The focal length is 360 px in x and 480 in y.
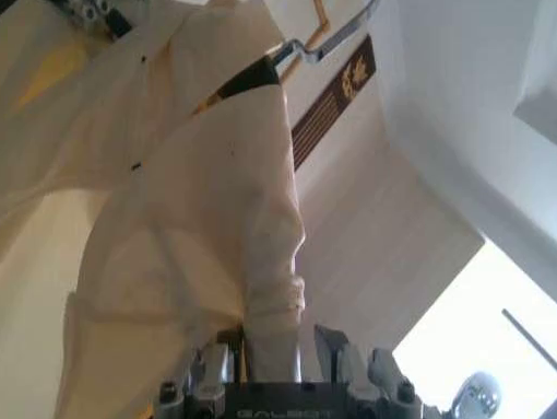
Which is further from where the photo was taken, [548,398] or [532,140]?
[548,398]

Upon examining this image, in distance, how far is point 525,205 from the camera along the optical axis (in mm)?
2829

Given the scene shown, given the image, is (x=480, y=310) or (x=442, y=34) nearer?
(x=442, y=34)

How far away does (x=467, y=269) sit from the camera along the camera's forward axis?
3.302m

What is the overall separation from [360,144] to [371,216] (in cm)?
55.7

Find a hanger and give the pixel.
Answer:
[346,32]

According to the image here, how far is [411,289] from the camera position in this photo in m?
3.341

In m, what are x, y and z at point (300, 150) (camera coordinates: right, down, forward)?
(0.172, -0.358, 2.912)

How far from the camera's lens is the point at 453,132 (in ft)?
10.086

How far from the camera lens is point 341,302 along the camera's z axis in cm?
347.0

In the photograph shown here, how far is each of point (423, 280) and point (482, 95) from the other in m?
1.341

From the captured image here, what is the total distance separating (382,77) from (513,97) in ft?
3.491

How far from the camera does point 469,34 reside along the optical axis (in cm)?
228.4

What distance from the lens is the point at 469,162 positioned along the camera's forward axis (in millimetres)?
3154

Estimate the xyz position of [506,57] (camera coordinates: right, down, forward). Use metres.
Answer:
(1.311, -0.657, 2.155)

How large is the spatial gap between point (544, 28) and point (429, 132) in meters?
1.536

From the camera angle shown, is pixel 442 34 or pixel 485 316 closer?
pixel 442 34

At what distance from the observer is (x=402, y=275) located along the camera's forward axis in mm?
3409
